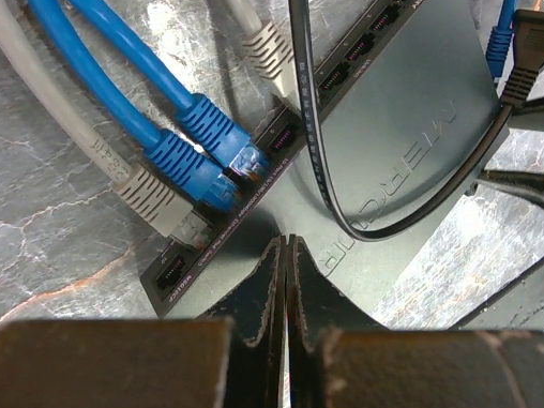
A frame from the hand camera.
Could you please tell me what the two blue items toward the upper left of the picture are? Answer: Blue network cables
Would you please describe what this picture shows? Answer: A dark gripper is positioned over a grey network switch with blue and grey cables plugged into it and a black cord lying across it, all on a grey marbled surface.
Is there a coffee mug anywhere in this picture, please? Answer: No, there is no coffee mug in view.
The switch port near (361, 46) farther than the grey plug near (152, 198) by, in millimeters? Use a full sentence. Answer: The range offset of the switch port near (361, 46) beyond the grey plug near (152, 198) is 20mm.
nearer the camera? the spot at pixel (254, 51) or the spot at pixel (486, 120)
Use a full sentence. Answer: For the spot at pixel (254, 51) versus the spot at pixel (486, 120), closer to the camera is the spot at pixel (254, 51).
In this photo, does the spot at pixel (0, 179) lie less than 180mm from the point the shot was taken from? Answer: Yes
